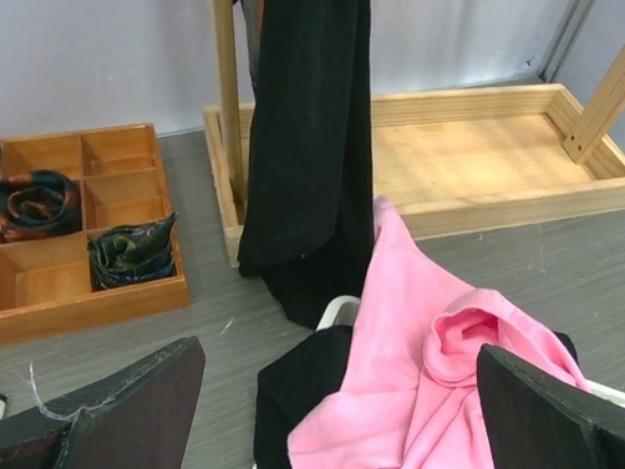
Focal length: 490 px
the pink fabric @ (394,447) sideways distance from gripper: Right: 1.2 in
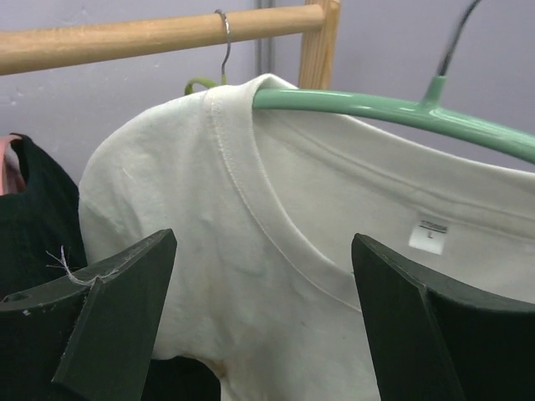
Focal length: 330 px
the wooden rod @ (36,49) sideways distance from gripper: Left: 6.6 in
